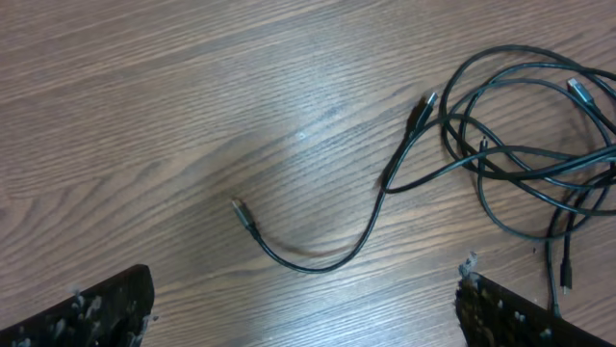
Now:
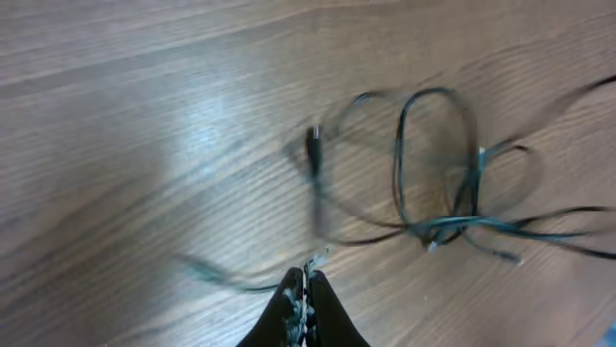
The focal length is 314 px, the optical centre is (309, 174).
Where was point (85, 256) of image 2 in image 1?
[200, 199]
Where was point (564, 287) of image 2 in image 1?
out of view
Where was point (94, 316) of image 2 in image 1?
[204, 249]
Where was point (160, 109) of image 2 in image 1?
[264, 77]
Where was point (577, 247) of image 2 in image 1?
out of view
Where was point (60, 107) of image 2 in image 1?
[189, 75]
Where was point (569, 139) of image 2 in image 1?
out of view
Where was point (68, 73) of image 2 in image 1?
[197, 47]
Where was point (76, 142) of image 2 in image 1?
[199, 104]
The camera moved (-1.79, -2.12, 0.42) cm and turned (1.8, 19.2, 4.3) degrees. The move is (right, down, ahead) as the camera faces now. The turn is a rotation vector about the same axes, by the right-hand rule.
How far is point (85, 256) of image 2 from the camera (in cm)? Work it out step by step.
Match in image 1: (200, 199)
Lens distortion: small
Without the rotation = (200, 199) rotated by (-1.8, -19.2, -4.3) degrees = (63, 229)
Shift in y = 229 - 256 = -27 px
Pixels from centre = 229 - 174 = 55 px
Depth = (focal length × move down - pixels from centre × move ahead) / shift = (314 × (-2.12) - 55 × 0.42) / (-27) = (-665.68 - 23.1) / (-27) = -688.78 / (-27) = 25.5 cm
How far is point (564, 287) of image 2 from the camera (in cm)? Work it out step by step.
Match in image 1: out of view, so can't triangulate
Depth ≈ 51.9 cm
